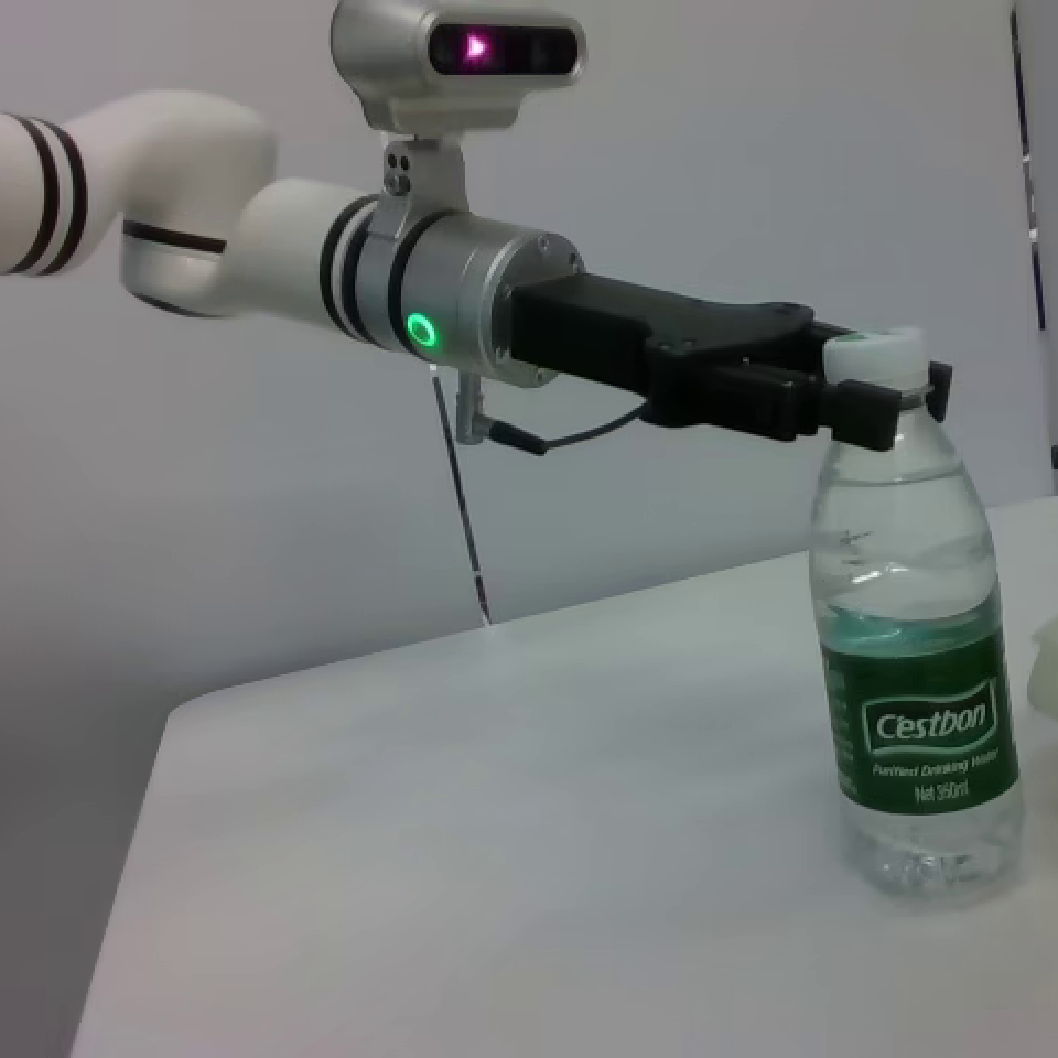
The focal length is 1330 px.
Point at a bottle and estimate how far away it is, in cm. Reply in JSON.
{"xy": [904, 574], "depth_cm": 40.7}
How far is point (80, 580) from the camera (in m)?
0.82
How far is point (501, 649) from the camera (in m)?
0.80
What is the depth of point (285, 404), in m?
0.83
